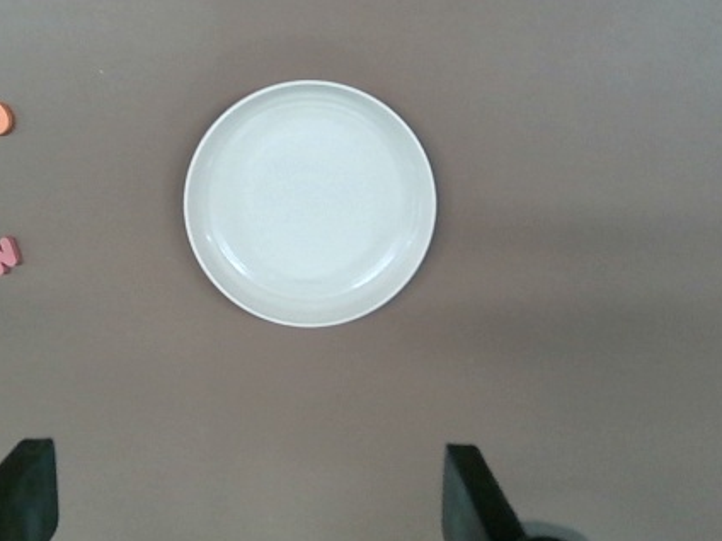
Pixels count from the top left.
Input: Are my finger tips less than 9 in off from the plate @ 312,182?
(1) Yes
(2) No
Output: (2)
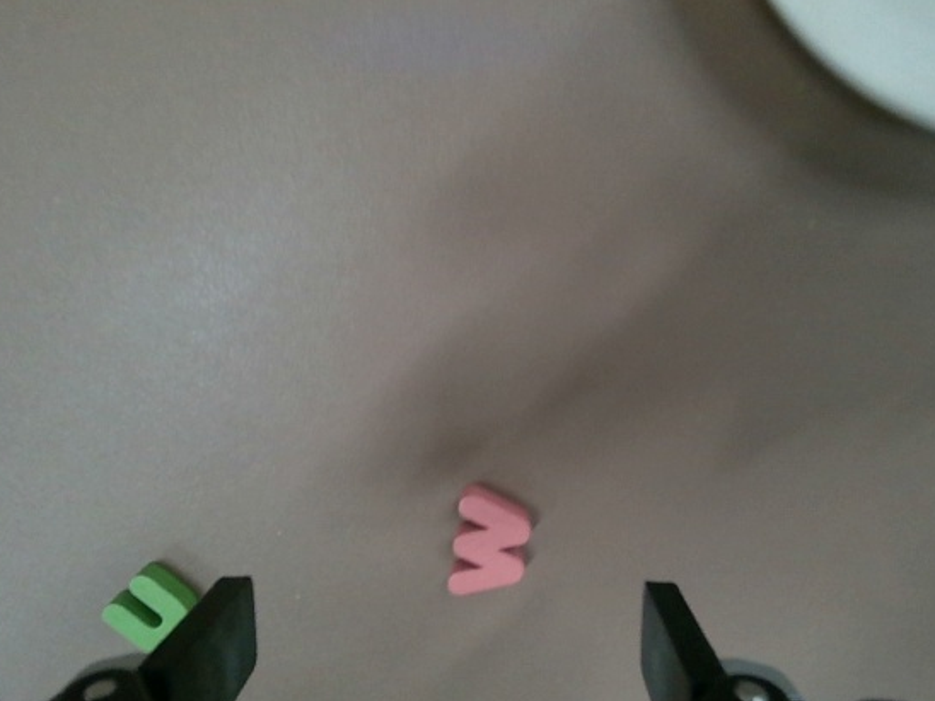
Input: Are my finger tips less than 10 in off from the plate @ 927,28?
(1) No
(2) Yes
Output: (2)
